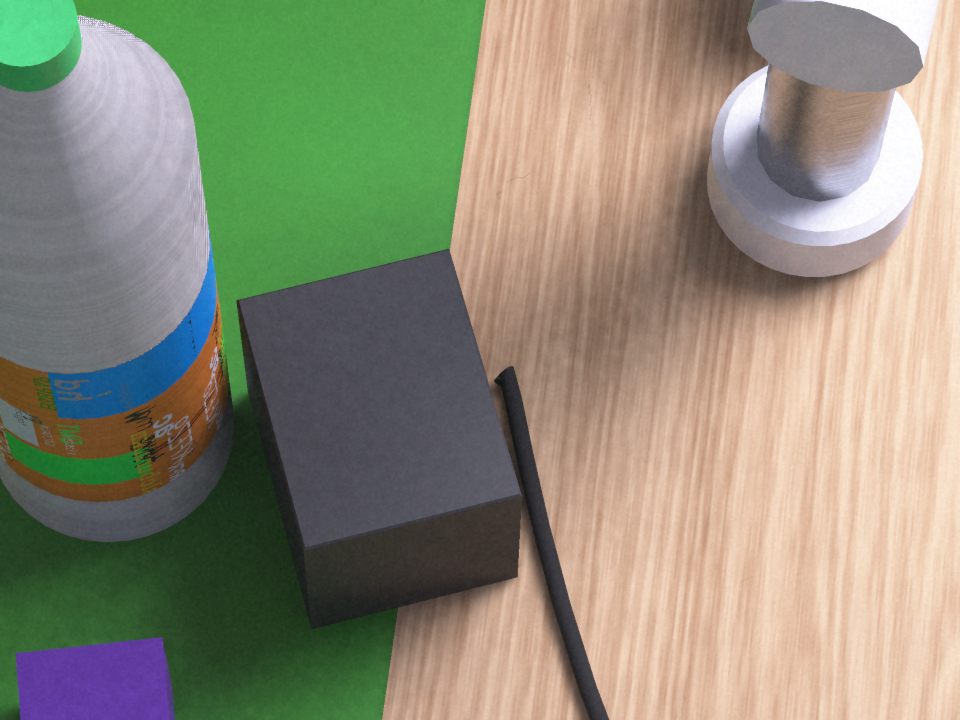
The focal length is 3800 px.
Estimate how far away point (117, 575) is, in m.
1.347
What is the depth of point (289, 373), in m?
1.288
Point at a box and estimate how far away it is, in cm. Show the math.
Pixel: (381, 438)
Edges: (340, 275), (426, 599)
Size in pixels = √((426 - 340)² + (599 - 275)²) = 335 px
Actual size ≈ 12.2 cm
Depth = focal length × actual size / size in pixels = 3800 × 12.2 / 335 = 138.4 cm
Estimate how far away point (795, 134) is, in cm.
132.7
